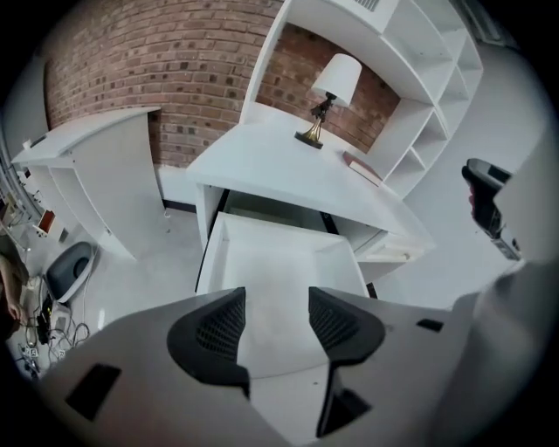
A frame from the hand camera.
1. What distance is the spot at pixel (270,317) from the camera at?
0.229 metres
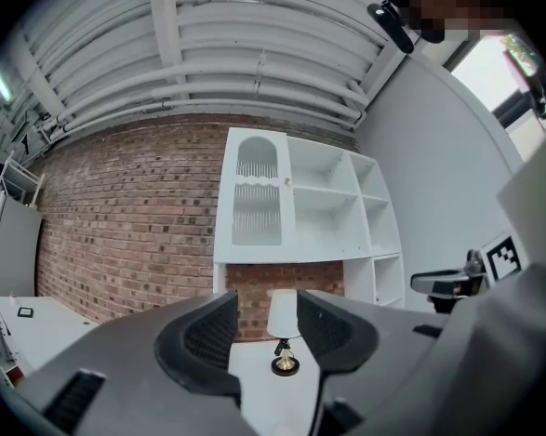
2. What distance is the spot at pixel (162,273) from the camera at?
0.652 metres
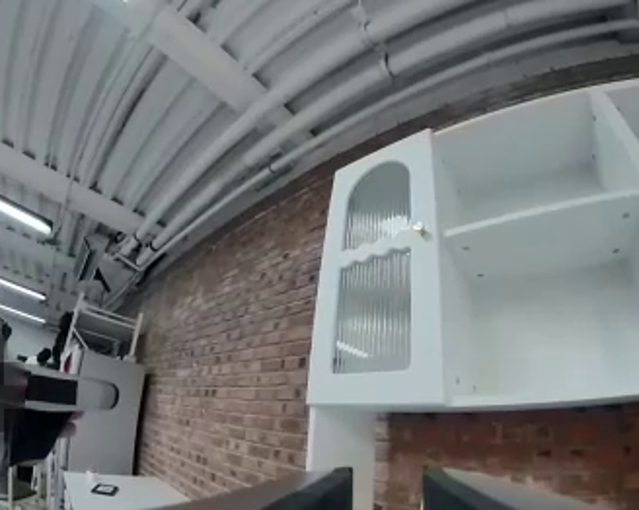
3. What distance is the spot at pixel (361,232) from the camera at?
0.705 metres
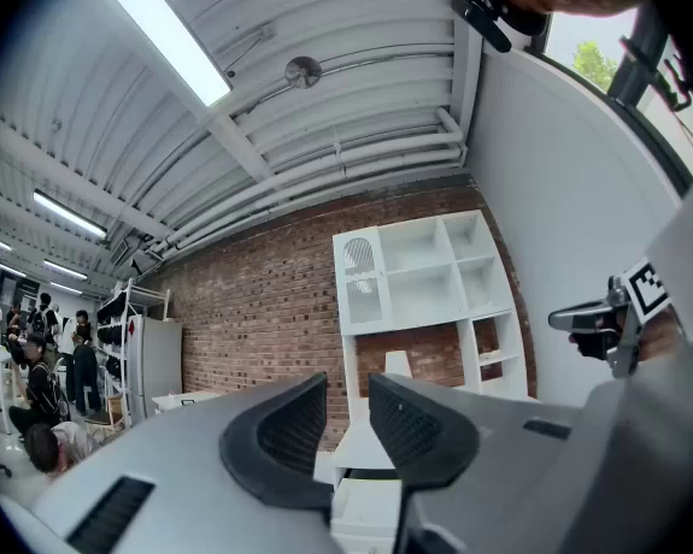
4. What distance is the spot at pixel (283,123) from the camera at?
1.301 metres
